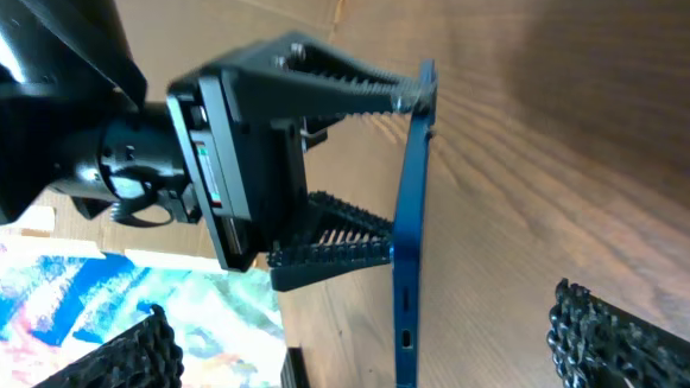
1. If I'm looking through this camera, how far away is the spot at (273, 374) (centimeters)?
116.6
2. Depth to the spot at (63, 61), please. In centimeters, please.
17.0
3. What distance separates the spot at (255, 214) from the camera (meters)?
0.174
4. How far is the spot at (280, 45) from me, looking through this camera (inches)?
6.4
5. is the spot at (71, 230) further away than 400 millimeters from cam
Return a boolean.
True
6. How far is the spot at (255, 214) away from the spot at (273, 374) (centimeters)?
114.2
